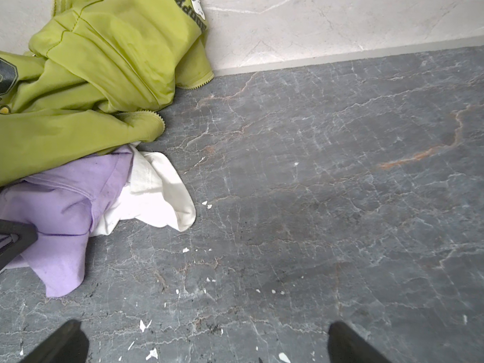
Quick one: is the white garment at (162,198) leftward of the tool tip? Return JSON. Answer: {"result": true}
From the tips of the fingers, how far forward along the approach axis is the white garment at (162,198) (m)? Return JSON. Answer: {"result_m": 0.157}
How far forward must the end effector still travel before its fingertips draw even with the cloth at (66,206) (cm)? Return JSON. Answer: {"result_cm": 15.6}
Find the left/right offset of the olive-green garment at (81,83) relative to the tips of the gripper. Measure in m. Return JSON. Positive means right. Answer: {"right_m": -0.133}
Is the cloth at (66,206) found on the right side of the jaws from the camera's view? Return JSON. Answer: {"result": false}
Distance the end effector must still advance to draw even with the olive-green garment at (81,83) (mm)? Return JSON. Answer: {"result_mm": 232}
